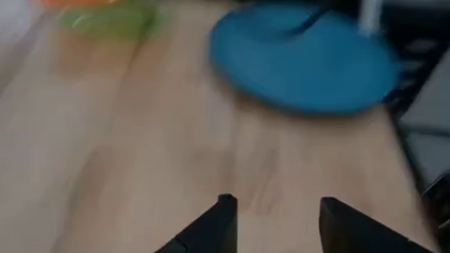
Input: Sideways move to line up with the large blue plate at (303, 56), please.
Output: 61 millimetres right, approximately.
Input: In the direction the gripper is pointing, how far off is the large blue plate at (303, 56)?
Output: Approximately 424 millimetres.
